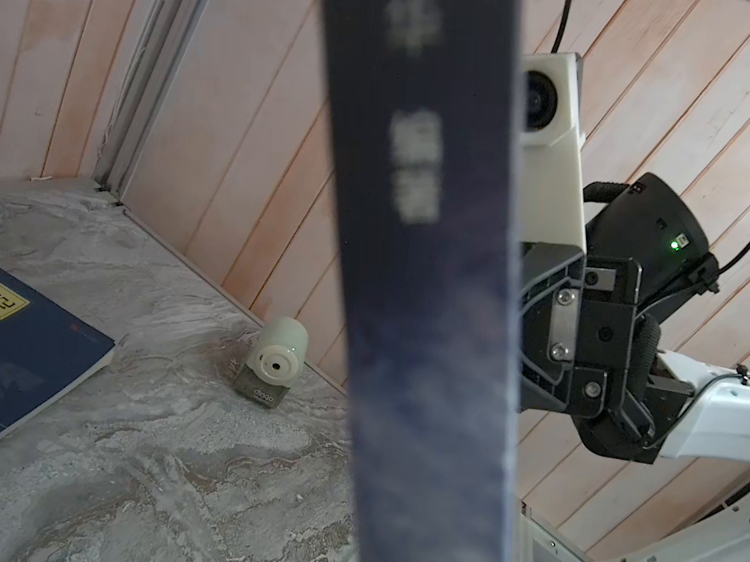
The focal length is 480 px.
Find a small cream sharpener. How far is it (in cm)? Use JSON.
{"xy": [272, 372], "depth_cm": 53.8}
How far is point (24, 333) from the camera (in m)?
0.42
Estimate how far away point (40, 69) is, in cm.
53.0
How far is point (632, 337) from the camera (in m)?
0.24
